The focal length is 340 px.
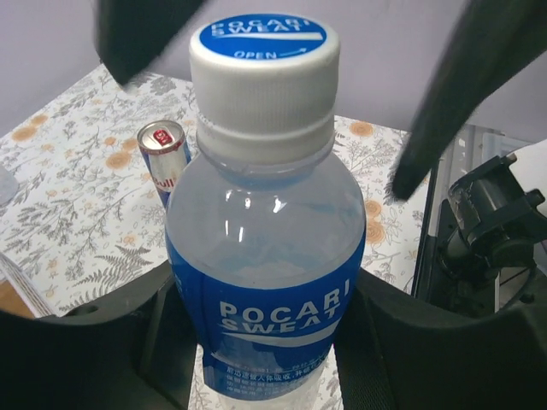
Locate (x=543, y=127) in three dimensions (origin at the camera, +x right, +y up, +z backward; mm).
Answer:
(446, 130, -534)

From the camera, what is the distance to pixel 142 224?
18.16 inches

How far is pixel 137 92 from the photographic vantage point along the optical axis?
0.66m

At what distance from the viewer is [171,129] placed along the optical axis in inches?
14.88

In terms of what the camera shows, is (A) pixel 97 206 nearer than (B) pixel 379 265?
No

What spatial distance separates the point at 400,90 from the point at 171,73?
477 millimetres

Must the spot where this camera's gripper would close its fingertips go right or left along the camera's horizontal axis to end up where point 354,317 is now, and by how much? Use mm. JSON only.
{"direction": "right", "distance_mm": 25}

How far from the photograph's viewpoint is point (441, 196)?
1.590ft

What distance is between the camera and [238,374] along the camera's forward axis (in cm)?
10.4

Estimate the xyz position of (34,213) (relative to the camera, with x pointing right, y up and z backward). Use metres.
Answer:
(-0.333, -0.008, -0.475)

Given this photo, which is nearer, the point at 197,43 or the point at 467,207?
the point at 197,43

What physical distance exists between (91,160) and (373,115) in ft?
1.64

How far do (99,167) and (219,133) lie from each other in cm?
53.4

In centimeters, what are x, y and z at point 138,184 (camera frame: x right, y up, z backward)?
(-19.5, 3.7, -50.7)

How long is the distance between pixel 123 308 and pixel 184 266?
17mm

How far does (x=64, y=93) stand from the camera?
26.21 inches

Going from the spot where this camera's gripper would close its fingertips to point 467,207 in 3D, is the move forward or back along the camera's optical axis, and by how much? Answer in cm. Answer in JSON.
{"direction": "forward", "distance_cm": 17.5}

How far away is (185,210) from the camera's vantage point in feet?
0.28

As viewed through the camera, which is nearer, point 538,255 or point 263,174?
point 263,174

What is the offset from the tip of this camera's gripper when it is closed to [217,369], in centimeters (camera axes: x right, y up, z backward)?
(-1.5, -3.4, 4.1)

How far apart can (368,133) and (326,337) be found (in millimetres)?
529

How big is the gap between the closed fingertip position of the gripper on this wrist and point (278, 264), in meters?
0.07

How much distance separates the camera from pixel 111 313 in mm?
72

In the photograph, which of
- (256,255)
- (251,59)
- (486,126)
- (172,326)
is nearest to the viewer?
(251,59)

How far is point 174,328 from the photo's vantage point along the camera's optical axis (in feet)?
0.33

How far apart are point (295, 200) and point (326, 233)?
11 millimetres

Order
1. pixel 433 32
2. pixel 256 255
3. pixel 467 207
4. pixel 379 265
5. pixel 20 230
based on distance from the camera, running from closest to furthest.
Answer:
pixel 256 255
pixel 467 207
pixel 379 265
pixel 20 230
pixel 433 32
